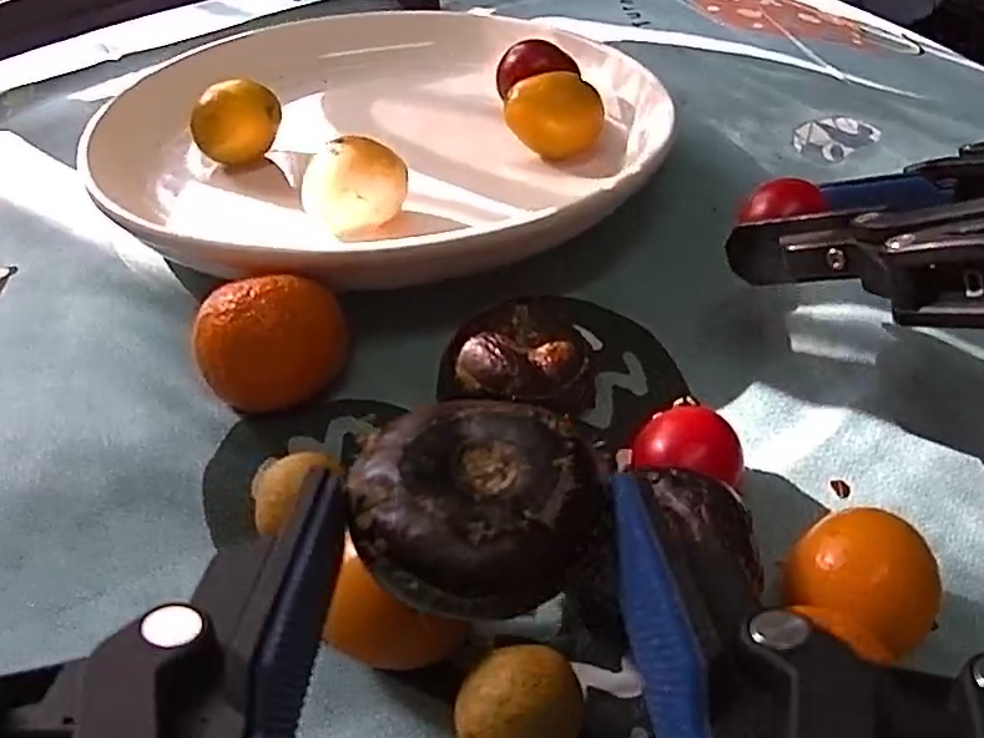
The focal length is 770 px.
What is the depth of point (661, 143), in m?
0.277
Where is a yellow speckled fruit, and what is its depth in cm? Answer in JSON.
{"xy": [233, 124], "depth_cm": 30.8}
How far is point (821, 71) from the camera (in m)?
0.409
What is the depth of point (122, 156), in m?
0.307
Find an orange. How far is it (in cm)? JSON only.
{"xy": [268, 343], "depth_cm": 20.7}
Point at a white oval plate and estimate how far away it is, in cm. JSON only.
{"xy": [399, 79], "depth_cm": 40.8}
